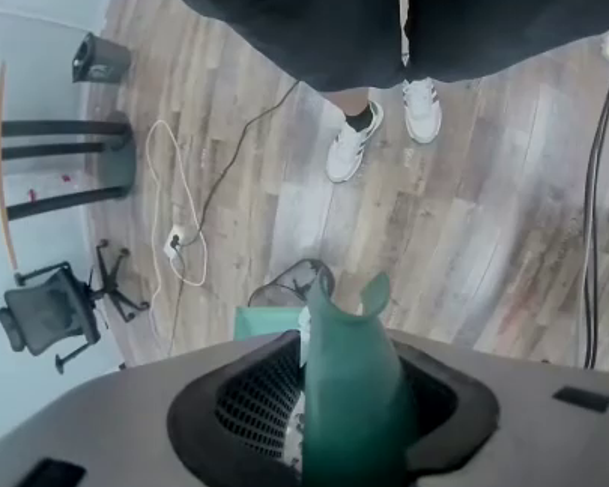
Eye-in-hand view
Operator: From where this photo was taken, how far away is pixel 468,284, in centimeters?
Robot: Around 68.0 cm
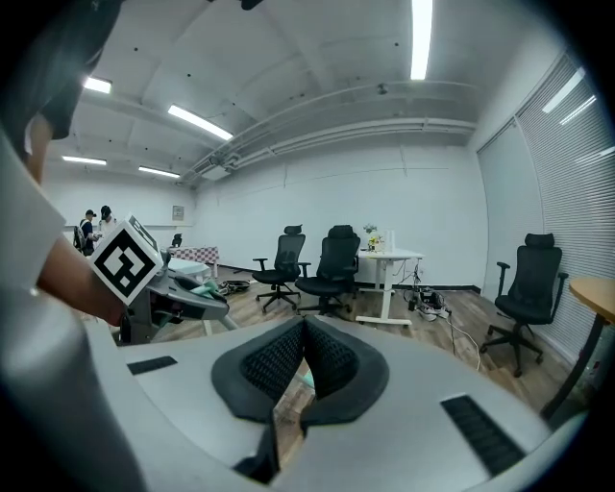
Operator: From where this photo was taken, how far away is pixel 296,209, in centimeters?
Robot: Around 299.2 cm
